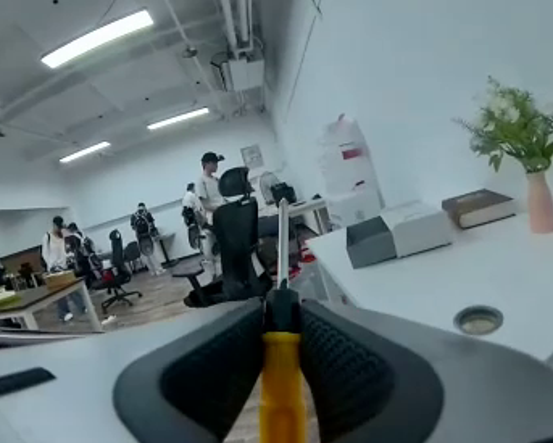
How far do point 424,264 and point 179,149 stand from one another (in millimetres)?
5481

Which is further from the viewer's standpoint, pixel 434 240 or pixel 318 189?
pixel 318 189

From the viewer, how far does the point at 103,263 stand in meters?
3.608

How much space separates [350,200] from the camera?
149.1 cm

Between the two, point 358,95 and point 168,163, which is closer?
point 358,95

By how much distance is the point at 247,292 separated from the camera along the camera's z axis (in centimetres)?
161.9

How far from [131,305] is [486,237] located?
421.1 cm

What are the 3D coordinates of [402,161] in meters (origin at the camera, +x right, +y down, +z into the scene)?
(0.642, -0.292, 1.131)

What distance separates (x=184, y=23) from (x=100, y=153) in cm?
391.7

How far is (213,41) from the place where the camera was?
9.466ft

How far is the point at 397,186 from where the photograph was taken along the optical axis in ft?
4.130

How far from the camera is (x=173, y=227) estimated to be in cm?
532.7

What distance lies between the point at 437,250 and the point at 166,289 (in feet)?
13.612

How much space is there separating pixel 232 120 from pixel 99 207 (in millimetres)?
3812

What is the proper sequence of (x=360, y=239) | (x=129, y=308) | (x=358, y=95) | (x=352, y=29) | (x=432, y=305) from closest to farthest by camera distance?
(x=432, y=305) → (x=360, y=239) → (x=352, y=29) → (x=358, y=95) → (x=129, y=308)

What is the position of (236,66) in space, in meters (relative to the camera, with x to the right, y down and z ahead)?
(-0.592, -2.194, 3.040)

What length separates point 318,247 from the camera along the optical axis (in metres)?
0.908

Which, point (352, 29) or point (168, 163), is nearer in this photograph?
point (352, 29)

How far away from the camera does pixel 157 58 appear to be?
3.068 m

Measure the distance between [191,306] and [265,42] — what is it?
11.807 ft

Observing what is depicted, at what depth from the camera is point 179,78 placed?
3.852m

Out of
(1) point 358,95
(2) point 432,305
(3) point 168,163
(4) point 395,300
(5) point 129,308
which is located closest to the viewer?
(2) point 432,305

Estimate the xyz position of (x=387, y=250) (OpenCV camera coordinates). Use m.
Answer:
(0.276, 0.077, 0.580)
